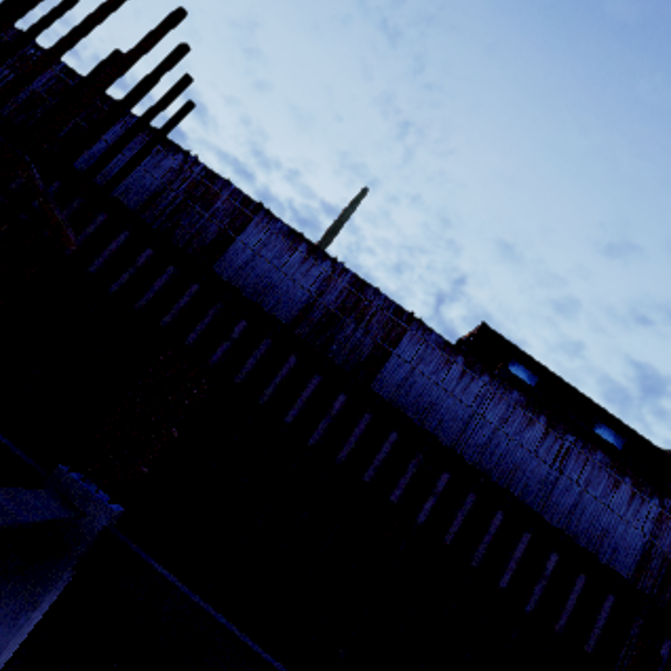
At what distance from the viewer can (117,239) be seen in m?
11.2

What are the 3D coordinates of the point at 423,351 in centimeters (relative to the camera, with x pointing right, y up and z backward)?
(180, -22, -1412)

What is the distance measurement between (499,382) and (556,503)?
95.9 inches

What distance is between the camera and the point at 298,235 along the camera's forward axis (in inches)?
562

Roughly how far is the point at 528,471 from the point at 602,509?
62.4 inches

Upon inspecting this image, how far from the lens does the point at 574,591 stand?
36.3ft

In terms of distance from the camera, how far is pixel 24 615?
227 inches

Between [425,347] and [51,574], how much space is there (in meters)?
9.42

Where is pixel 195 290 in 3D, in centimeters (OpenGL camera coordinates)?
(-231, 81, -1121)

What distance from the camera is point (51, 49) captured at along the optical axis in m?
1.51

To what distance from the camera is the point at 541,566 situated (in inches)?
438

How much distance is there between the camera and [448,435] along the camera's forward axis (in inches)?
545

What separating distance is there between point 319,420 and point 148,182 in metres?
6.60

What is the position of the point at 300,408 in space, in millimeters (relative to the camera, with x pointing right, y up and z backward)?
(-541, -1053, -11075)

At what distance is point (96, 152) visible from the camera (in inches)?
553

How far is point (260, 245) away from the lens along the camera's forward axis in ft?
46.3

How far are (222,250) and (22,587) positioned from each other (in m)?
9.01
